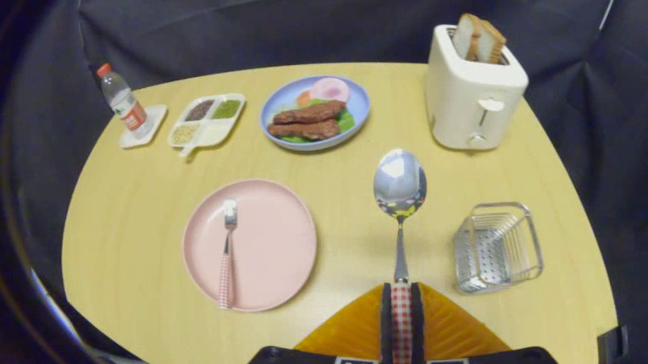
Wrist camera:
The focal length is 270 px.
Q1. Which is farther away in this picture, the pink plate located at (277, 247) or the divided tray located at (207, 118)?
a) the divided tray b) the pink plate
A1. a

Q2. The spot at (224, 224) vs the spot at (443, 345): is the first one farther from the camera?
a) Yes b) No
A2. a

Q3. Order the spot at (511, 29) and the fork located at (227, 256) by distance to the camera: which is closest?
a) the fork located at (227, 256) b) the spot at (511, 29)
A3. a

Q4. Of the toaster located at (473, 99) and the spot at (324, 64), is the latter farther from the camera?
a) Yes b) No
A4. a

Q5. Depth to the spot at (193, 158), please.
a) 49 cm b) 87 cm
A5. a

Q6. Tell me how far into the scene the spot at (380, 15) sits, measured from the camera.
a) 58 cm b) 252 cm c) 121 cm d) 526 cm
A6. a

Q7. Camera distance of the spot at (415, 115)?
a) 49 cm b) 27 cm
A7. a

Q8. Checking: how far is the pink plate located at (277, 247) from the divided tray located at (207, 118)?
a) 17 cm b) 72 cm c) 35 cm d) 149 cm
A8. c

